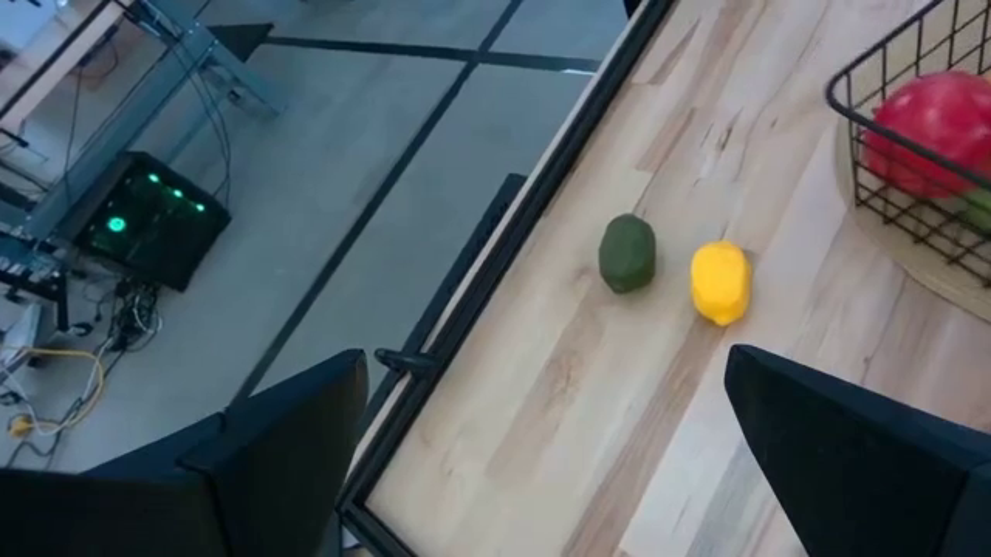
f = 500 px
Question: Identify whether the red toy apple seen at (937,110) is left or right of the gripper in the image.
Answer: The red toy apple seen at (937,110)? right.

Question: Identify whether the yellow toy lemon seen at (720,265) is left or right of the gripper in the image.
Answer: The yellow toy lemon seen at (720,265)? right.

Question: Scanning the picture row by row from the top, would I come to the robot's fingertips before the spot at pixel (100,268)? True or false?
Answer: False.

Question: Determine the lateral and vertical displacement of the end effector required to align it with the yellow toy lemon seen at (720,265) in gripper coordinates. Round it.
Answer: Move 17 centimeters right and 7 centimeters down.

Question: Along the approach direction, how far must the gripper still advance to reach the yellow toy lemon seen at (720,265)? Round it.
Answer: Something like 29 centimeters.

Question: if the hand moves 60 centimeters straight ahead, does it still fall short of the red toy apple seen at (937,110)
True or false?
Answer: False

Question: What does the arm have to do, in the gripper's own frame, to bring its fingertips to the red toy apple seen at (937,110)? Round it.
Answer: Go 29 centimeters right, 5 centimeters up and 27 centimeters forward.

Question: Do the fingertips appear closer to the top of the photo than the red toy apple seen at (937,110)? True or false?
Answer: False.

